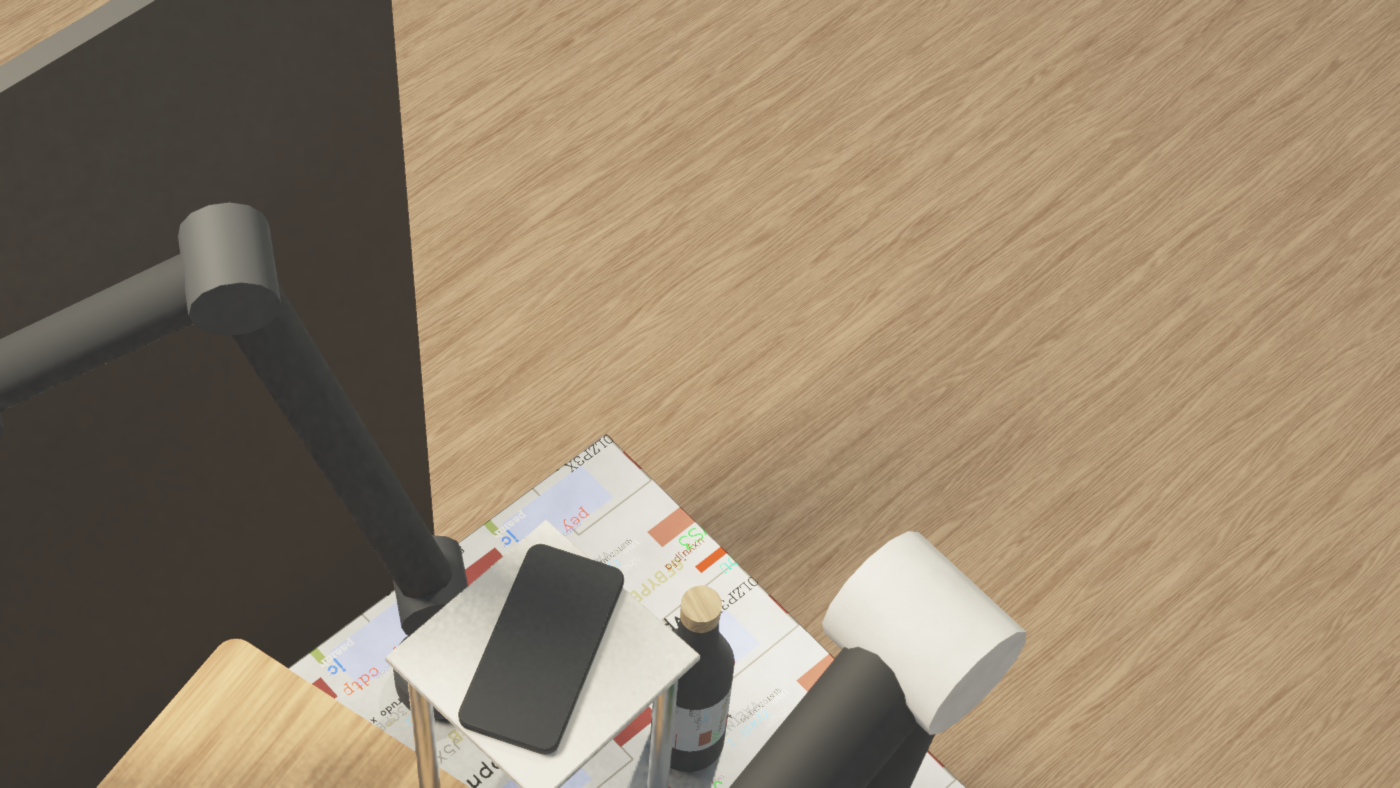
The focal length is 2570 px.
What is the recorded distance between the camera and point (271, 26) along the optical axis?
6.457 ft

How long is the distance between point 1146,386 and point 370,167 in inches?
49.64

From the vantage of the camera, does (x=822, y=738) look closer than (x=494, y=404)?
Yes

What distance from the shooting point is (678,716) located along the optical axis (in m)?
1.960

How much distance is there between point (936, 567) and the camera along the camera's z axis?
134.0 cm

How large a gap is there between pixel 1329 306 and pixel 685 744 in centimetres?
150.3

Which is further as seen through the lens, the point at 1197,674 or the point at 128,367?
the point at 1197,674

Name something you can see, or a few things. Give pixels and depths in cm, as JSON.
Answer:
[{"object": "bottle", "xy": [702, 683], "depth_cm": 191.8}]

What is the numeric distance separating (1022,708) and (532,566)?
121.1 cm

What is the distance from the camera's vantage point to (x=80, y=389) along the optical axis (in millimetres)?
2119

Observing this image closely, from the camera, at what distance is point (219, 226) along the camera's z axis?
5.025 feet

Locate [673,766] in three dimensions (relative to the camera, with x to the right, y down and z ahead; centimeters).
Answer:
(-2.1, 29.6, 203.9)

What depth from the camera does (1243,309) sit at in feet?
10.514

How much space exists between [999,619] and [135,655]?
1.375m

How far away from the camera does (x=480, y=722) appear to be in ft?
5.721

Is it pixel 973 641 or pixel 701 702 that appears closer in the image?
pixel 973 641

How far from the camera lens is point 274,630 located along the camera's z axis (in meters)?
2.680

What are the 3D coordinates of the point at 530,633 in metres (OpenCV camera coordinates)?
(-0.118, 0.166, 1.782)
